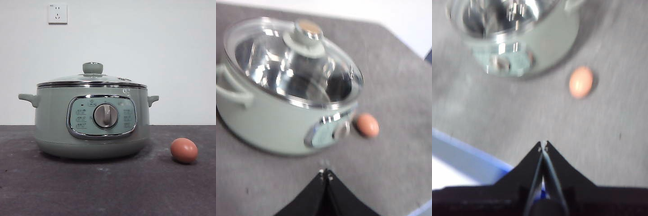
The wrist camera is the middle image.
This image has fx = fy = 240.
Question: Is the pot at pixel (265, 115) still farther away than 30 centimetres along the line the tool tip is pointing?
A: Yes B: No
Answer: B

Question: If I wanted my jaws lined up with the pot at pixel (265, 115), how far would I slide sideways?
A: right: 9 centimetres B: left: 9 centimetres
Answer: B

